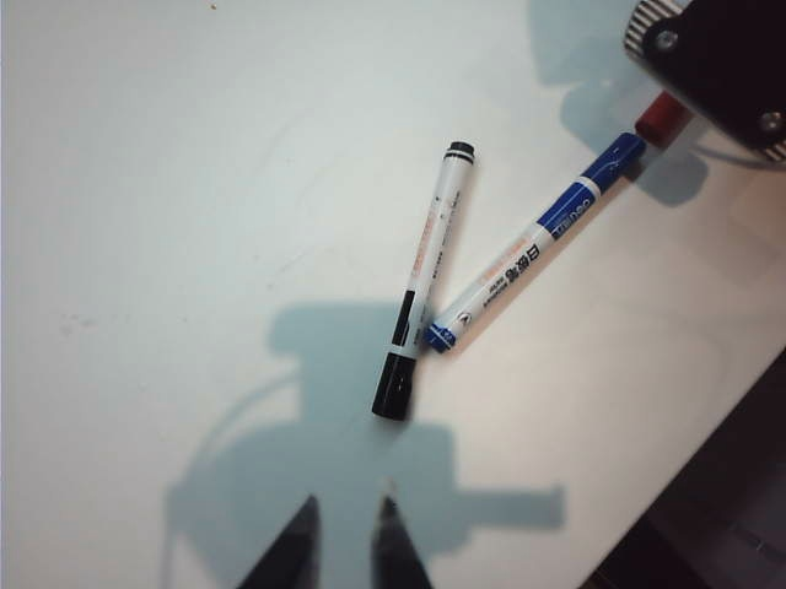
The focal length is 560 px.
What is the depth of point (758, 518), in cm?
51.5
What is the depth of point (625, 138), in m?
0.28
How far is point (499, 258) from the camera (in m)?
0.28
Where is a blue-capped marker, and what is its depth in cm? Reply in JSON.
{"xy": [626, 150], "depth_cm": 27.7}
